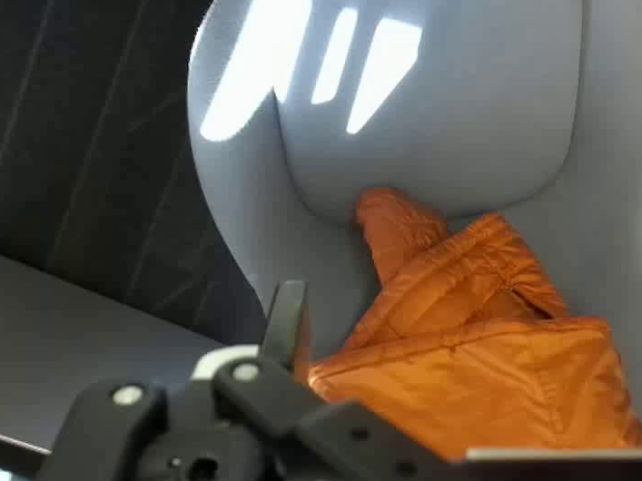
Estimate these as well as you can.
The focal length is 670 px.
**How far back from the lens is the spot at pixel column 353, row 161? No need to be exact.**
96 centimeters.

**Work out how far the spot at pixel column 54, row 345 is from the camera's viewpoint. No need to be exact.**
107 centimeters.

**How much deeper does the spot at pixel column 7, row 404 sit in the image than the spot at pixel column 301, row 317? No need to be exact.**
74 centimeters.

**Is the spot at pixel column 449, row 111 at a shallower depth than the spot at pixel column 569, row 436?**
No.

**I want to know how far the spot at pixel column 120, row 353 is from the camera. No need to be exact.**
114 centimeters.

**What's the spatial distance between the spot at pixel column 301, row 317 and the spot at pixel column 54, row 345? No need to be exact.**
102 centimeters.

